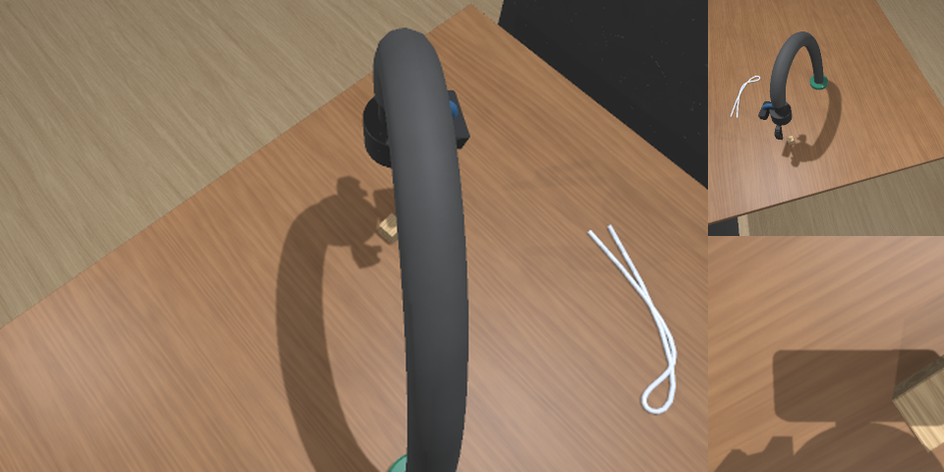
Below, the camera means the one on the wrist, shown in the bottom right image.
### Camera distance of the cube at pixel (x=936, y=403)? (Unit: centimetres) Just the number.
20.5

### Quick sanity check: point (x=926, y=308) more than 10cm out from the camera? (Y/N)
Y

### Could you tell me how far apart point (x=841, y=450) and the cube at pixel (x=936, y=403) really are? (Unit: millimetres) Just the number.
59

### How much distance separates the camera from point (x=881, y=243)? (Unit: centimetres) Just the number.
22.5

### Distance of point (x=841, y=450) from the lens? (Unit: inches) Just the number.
9.6

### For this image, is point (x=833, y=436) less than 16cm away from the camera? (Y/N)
N

